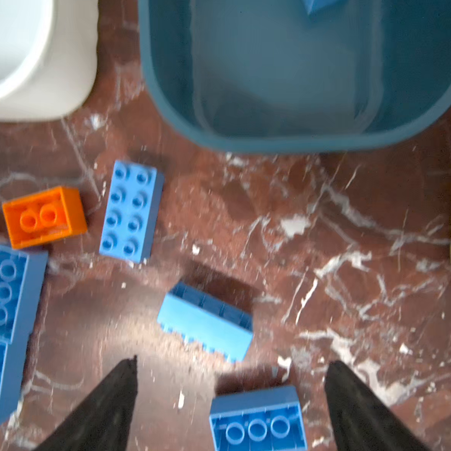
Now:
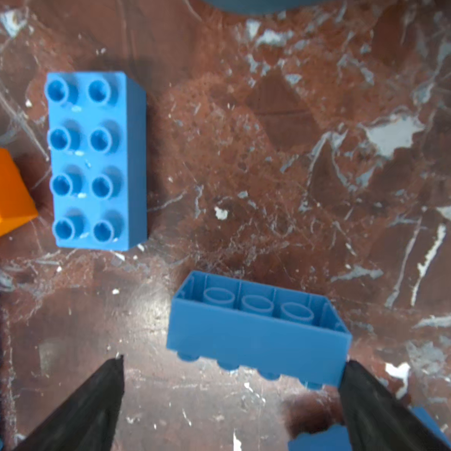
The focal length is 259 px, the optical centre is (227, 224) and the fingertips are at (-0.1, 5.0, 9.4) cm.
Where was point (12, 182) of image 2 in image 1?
[78, 210]
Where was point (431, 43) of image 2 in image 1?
[317, 183]
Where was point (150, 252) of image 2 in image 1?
[149, 264]
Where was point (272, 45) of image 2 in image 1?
[237, 166]
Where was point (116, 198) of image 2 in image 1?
[139, 232]
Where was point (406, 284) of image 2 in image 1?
[293, 310]
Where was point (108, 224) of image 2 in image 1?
[132, 246]
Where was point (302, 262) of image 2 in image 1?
[238, 286]
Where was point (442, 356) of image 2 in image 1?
[310, 357]
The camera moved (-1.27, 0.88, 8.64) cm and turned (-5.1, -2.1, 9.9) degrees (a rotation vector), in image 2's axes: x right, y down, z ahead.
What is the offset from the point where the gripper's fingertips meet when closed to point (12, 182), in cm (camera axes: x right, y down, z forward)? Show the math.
Same point in image 1: (78, 210)
Lens distortion: small
Without the rotation = (78, 210) rotated by (5.1, 2.1, -9.9) degrees = (88, 212)
Parallax in x = 88 − 12 = 76 px
Pixels from centre = 88 − 227 = -139 px
Depth = (focal length × move right − pixels from centre × move ahead) / parallax = (259 × (-1.27) − (-139) × 8.64) / 76 = (-328.93 − (-1200.96)) / 76 = 872.03 / 76 = 11.5 cm
Right of the camera = (x − centre x) × depth / focal length = (12 − 227) × 11.5 / 259 = -9.5 cm
Down from the camera = (y − centre y) × depth / focal length = (182 − 224) × 11.5 / 259 = -1.9 cm
Offset = (right, down, depth) − fingertips = (-9.5, -1.9, 11.5) − (-0.1, 5.0, 9.4) = (-9.4, -6.9, 2.1) cm
Between the fingers? no
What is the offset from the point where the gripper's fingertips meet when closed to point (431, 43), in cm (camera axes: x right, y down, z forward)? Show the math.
Same point in image 1: (317, 183)
Lens distortion: small
Without the rotation = (317, 183) rotated by (5.1, 2.1, -9.9) degrees = (319, 142)
Parallax in x = 319 − 431 = -112 px
Pixels from centre = 319 − 227 = 92 px
Depth = (focal length × move right − pixels from centre × move ahead) / parallax = (259 × (-1.27) − 92 × 8.64) / (-112) = (-328.93 − 794.88) / (-112) = -1123.81 / (-112) = 10.0 cm
Right of the camera ≈ 7.9 cm
Down from the camera ≈ -6.5 cm
Offset = (right, down, depth) − fingertips = (7.9, -6.5, 10.0) − (-0.1, 5.0, 9.4) = (8.0, -11.5, 0.6) cm
Between the fingers? no
